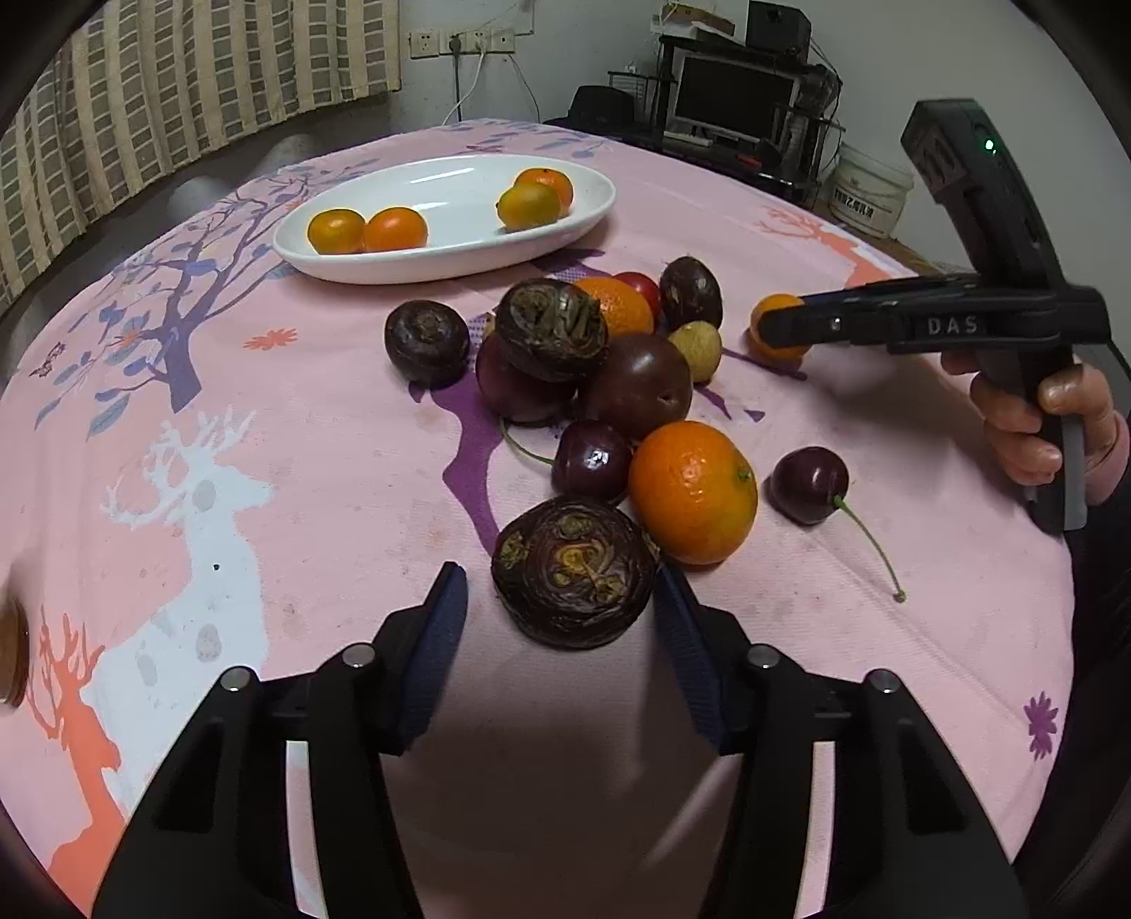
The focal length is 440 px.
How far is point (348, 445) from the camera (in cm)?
15.9
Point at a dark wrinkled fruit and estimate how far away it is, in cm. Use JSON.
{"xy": [571, 566], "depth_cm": 10.7}
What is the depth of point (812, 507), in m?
0.130
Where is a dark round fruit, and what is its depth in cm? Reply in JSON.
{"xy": [425, 336], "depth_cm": 16.7}
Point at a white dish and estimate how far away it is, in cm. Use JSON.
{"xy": [457, 193], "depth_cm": 33.0}
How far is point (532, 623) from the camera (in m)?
0.106
